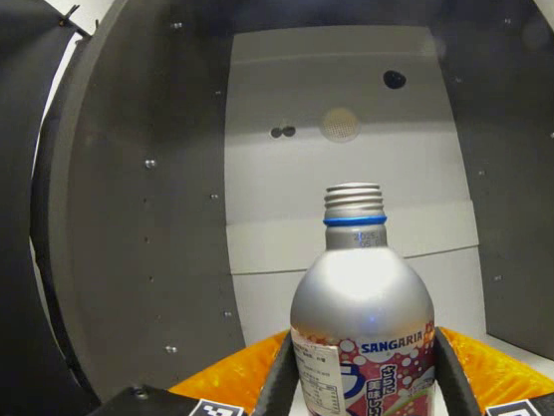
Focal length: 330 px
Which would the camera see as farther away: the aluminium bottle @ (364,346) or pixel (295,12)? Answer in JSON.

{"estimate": "pixel (295,12)"}

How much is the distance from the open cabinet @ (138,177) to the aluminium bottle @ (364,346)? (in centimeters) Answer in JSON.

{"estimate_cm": 19.9}

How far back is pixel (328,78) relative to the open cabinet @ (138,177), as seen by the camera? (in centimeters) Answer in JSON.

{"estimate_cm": 21.5}

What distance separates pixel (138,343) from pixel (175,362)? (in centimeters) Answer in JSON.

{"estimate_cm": 5.5}

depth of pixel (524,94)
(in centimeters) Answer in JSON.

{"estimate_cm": 22.1}

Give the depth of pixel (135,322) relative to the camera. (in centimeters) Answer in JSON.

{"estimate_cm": 18.8}

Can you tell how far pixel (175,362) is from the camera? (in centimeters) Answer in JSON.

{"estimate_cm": 22.3}

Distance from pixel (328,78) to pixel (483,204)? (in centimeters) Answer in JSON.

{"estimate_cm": 30.6}

